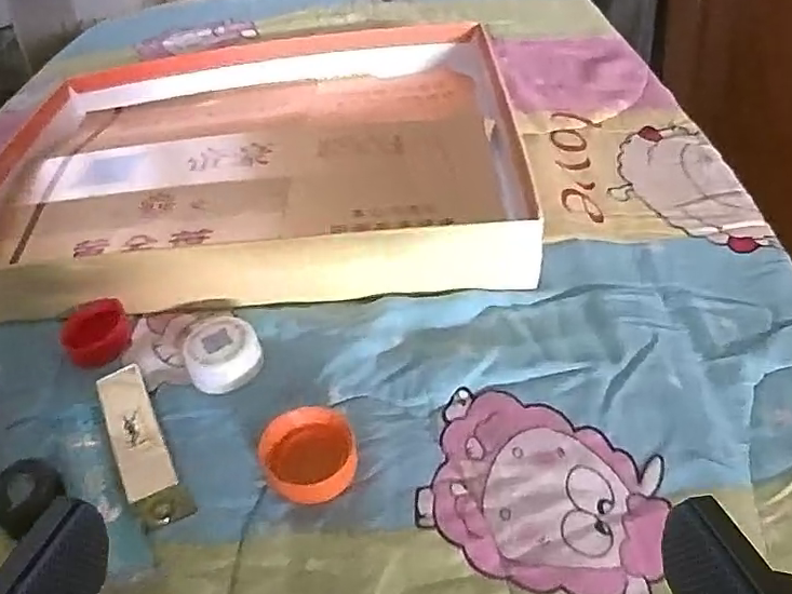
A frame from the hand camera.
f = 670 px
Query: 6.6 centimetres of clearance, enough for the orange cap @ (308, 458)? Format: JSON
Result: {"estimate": true}
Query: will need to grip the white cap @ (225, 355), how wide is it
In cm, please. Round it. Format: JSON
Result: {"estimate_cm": 3}
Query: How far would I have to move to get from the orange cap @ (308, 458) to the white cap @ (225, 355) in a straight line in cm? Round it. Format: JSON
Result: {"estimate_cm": 5}
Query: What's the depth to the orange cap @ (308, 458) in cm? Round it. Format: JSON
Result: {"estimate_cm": 21}
